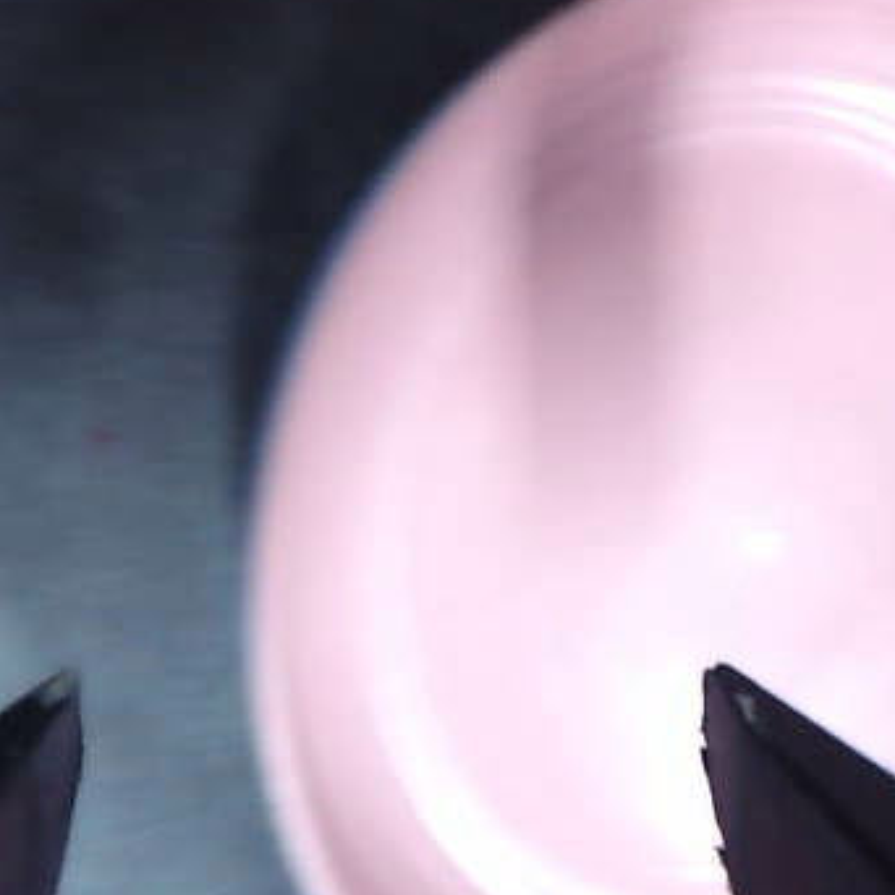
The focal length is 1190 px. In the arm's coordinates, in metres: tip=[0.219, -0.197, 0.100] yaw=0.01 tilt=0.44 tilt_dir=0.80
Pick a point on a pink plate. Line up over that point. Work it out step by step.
Pink plate: at (768, 331)
Spot straight below the gripper: (252, 581)
Gap right in the picture ≈ 0.093 m
Gap up in the picture ≈ 0.041 m
Picture right, in the arm's axes = (cos(yaw), sin(yaw)) = (cos(0.01), sin(0.01)) = (1.000, 0.010)
Picture up, in the arm's axes = (-sin(yaw), cos(yaw)) = (-0.010, 1.000)
Move = gap right · picture right + gap up · picture up = 0.093 · (1.000, 0.010) + 0.041 · (-0.010, 1.000) = (0.093, 0.042) m
Target = tip + move = (0.219, -0.197) + (0.093, 0.042) = (0.312, -0.155) m
Distance to move = √(0.093² + 0.042²) = 0.102 m
Lined up before moving (within 0.02 m)? 0.102 ≥ 0.02, so no
